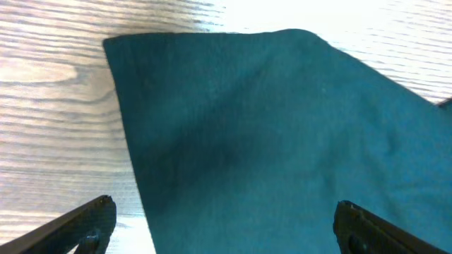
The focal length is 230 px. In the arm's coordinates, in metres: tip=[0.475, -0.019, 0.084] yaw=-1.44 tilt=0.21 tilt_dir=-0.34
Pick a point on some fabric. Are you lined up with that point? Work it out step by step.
Fabric: pixel (273, 130)
Going straight down, the gripper lands at: (214, 138)
Gap right in the image ≈ 0.048 m
Gap up in the image ≈ 0.006 m
Image right, in the arm's axes = (cos(yaw), sin(yaw)) = (cos(-1.44), sin(-1.44)) = (0.130, -0.991)
Image up, in the arm's axes = (-sin(yaw), cos(yaw)) = (0.991, 0.130)
Move = gap right × image right + gap up × image up = 0.048 × (0.130, -0.991) + 0.006 × (0.991, 0.130) = (0.012, -0.047) m
New position = tip + move = (0.475, -0.019) + (0.012, -0.047) = (0.487, -0.066) m
Length of the move = √(0.012² + (-0.047)²) = 0.049 m
Lined up (within 0.02 m)? 0.049 ≥ 0.02, so no
